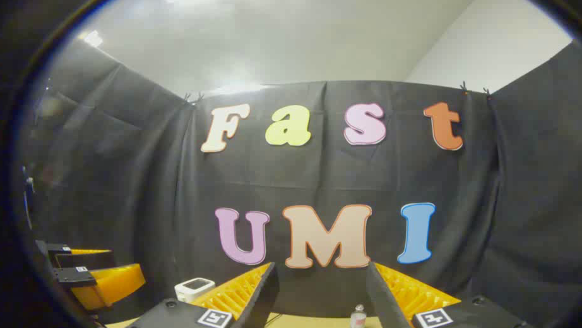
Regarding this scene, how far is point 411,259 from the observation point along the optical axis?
66.0 centimetres

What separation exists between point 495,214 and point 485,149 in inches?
14.86

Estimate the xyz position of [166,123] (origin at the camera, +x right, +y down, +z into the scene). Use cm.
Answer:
(-73.4, -27.8, 100.4)

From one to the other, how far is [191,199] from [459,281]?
1.428 meters

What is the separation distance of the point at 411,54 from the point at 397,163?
2.062m

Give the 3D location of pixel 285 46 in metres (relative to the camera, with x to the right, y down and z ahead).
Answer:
(-0.139, -1.551, 1.997)

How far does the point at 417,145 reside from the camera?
0.764m

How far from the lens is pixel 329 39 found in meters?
1.843

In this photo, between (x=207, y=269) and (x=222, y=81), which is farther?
(x=222, y=81)

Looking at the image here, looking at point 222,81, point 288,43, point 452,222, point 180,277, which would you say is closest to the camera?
point 452,222

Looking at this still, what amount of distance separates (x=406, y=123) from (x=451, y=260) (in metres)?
0.764

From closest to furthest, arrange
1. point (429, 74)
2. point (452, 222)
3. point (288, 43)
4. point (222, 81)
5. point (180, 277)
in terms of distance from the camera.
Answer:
point (452, 222) → point (180, 277) → point (429, 74) → point (288, 43) → point (222, 81)

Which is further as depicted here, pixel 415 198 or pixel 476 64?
pixel 476 64

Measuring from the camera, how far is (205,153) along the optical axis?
1.001 meters

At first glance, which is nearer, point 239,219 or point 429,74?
point 239,219

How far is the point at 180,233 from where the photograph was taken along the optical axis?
2.907 feet

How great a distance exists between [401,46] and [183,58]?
2.624 metres

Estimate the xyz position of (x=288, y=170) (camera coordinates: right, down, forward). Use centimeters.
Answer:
(-1.0, 3.4, 89.0)

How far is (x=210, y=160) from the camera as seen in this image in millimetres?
985

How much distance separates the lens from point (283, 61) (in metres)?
2.234

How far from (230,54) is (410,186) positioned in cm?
245.5

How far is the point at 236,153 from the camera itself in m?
0.971

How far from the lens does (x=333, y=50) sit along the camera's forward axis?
200.5 centimetres
